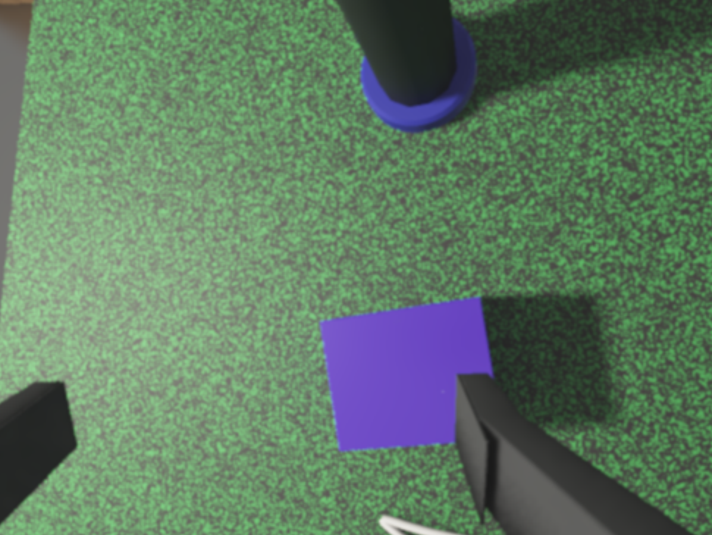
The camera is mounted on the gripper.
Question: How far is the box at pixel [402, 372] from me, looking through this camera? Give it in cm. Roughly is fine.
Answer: approx. 31cm

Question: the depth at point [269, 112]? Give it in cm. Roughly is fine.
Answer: approx. 43cm

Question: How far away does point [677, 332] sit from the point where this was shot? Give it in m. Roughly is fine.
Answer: approx. 0.34m

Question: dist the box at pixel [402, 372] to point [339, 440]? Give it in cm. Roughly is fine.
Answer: approx. 7cm

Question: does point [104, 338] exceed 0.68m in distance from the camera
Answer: nope

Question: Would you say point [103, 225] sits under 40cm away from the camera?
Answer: nope

